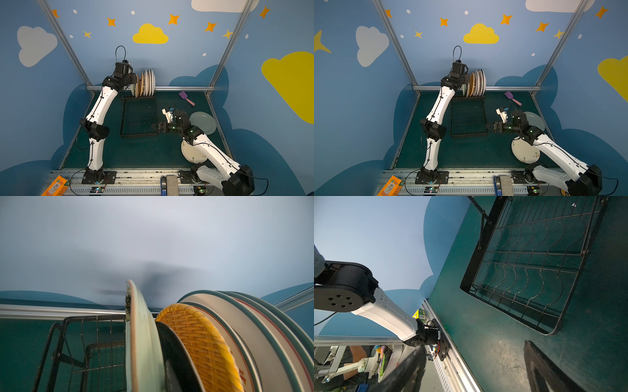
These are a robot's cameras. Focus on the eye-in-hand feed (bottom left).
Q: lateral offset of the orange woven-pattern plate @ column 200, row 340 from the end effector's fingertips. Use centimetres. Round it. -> 5 cm to the right
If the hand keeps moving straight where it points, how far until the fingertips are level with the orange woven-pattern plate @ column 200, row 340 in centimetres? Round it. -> 3 cm
